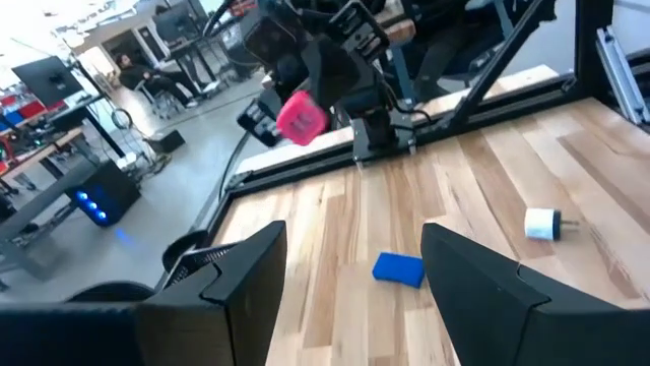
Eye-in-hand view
> Find the depth of the surface at (616, 108).
[A] 29 cm [B] 50 cm
[B]
> Not the pixel distance, the real one: how far is the surface at (288, 295) from the blue block seen at (398, 268)?
[A] 25 cm [B] 40 cm [C] 16 cm [D] 62 cm
[C]
> How far away does the blue block seen at (398, 268) sit from the point where this was shot?
[A] 23 cm [B] 41 cm
[B]
> Report the depth value at the surface at (342, 66).
[A] 32 cm [B] 17 cm
[A]
> Which is closer to where the photo was taken from, the surface at (288, 295) or the surface at (375, 198)?
[A] the surface at (375, 198) [B] the surface at (288, 295)
[B]
> Is the surface at (98, 164) more than 130 cm from where the picture was taken?
[A] No [B] Yes
[B]
